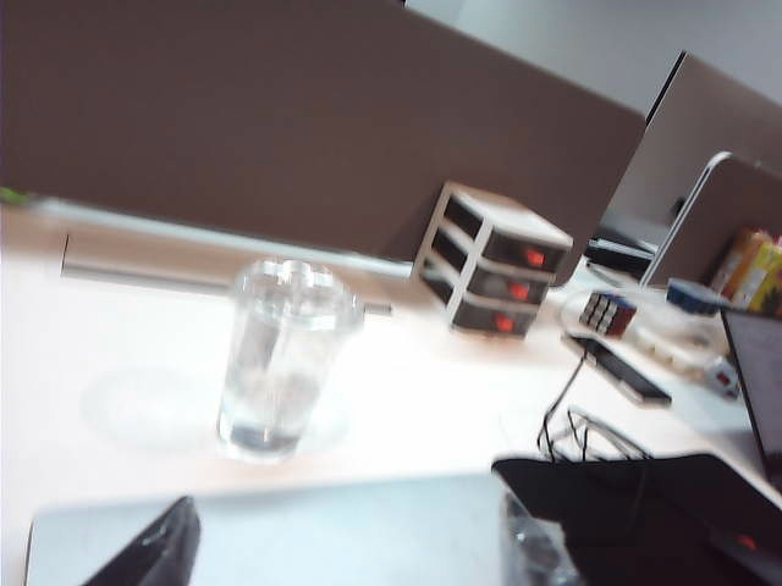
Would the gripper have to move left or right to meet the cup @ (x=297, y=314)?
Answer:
left
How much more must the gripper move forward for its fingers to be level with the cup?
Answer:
246 mm
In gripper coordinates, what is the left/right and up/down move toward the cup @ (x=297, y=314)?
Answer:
61 mm to the left; 108 mm down
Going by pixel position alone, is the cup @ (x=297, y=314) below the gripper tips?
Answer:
no
